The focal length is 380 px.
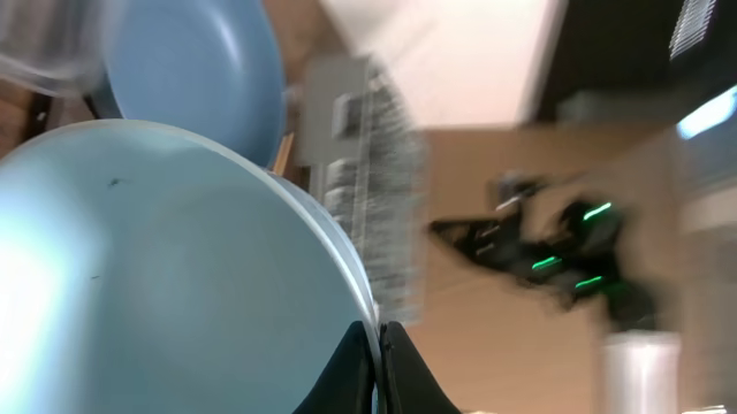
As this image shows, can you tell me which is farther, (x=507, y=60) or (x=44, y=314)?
(x=507, y=60)

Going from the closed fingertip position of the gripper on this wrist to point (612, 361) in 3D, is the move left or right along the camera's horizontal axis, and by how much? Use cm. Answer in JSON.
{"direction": "right", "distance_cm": 29.7}

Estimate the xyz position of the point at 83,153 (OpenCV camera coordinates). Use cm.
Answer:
(-7.4, -1.4, 9.6)

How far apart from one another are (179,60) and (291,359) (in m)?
0.304

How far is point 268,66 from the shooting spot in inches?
15.28

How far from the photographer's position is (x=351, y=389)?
0.203 ft

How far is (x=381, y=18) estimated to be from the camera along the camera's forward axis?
652 mm

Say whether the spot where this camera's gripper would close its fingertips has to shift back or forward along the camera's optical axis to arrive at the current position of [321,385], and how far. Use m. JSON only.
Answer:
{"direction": "back", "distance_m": 0.033}

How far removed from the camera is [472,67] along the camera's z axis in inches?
32.33

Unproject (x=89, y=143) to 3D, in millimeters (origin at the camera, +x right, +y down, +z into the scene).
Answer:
(-70, -16, 92)

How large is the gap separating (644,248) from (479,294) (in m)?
0.486

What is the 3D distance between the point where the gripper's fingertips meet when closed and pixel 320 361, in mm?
38

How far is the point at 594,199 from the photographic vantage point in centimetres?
45.5

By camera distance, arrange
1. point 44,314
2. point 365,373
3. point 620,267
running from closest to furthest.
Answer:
point 365,373, point 44,314, point 620,267

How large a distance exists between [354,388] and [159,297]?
3.93 inches

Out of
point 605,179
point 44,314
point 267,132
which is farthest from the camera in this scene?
point 605,179

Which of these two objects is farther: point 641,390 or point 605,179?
point 605,179

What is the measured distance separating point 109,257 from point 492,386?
115.8cm

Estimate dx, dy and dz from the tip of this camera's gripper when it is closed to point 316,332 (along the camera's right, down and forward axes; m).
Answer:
(-0.017, 0.008, 0.029)

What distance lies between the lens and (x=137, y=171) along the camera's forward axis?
0.108 m

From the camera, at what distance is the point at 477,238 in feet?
1.476

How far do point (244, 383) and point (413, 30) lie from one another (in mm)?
693

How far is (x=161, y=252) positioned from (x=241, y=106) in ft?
0.965

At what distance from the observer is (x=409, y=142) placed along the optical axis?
37.46 inches

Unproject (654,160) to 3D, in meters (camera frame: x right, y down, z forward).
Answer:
(0.805, -0.135, 1.053)

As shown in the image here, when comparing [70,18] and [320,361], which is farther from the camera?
[70,18]

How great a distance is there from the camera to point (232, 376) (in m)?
0.131
